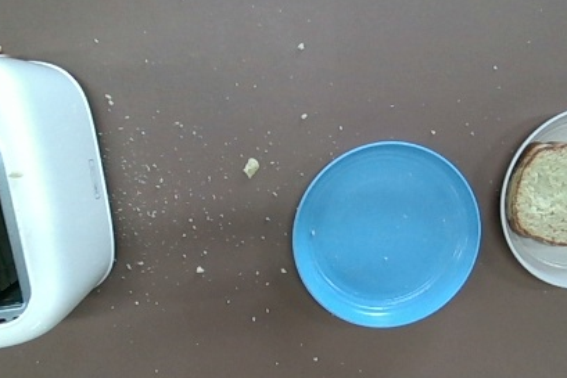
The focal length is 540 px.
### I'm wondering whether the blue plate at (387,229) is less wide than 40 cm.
Yes.

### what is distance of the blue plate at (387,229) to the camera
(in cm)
About 57.3 cm.

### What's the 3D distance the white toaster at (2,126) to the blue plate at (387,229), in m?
Around 0.372 m.

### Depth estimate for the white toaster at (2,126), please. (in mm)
Around 376 mm.

